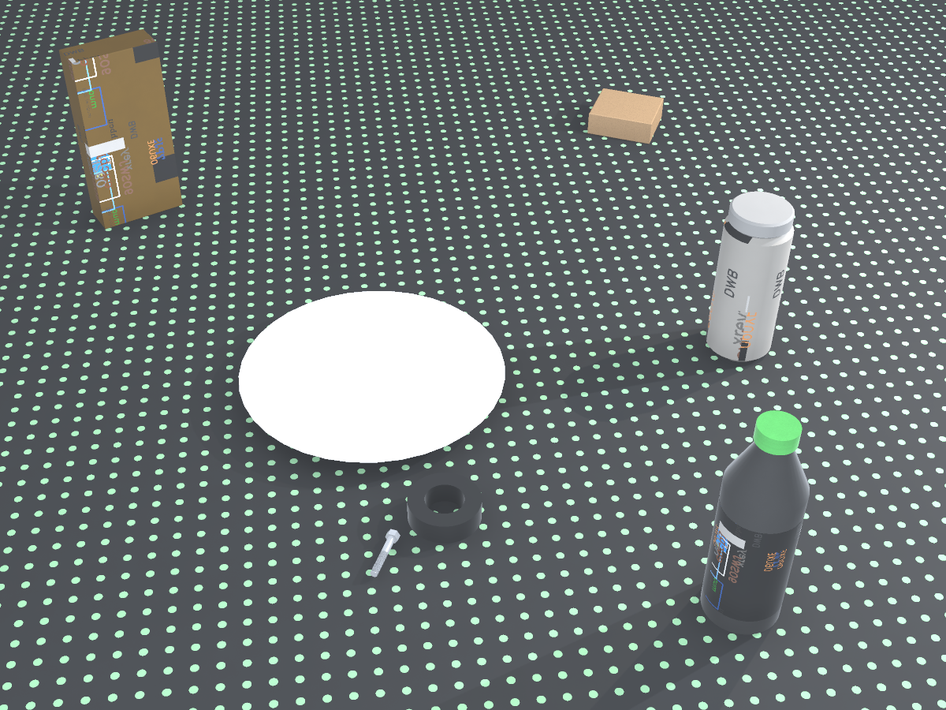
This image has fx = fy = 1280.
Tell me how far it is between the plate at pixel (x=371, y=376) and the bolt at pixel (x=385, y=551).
21.4 cm
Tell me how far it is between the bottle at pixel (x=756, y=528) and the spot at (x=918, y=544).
21.4 cm
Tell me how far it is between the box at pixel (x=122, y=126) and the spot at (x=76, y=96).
5.6 cm
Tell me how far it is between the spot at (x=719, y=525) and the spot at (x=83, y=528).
49.6 cm
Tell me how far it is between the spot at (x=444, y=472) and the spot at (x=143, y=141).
51.9 cm
